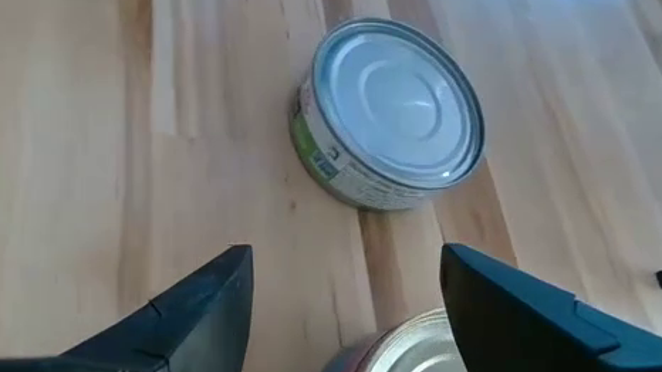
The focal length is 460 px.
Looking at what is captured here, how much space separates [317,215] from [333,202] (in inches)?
0.42

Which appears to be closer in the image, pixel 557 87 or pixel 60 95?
pixel 60 95

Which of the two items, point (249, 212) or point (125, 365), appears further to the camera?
point (249, 212)

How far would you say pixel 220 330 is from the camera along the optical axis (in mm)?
78

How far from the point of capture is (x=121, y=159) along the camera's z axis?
0.563 feet

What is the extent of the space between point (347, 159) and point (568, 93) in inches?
8.41

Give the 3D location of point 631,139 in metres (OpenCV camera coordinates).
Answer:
(0.210, -0.032, 0.329)

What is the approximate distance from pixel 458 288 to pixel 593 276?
200mm

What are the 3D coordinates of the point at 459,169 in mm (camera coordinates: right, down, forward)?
(54, -7, 198)

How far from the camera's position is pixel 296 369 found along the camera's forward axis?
6.65 inches

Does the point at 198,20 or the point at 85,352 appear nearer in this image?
the point at 85,352

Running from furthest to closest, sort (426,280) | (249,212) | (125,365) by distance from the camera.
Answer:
1. (426,280)
2. (249,212)
3. (125,365)

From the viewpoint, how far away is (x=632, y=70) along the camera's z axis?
0.371m

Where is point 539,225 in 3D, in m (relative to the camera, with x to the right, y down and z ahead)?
(0.113, 0.021, 0.255)

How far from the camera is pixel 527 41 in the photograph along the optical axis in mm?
324

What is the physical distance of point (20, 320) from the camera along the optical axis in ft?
0.453

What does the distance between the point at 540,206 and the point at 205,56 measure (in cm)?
19.5

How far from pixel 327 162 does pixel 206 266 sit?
0.108 meters

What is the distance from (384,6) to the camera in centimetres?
27.4

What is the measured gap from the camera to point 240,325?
92 millimetres

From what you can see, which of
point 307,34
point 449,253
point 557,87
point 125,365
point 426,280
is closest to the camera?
point 125,365

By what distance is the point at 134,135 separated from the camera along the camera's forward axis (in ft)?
0.582

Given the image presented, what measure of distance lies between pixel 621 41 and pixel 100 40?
38.9cm
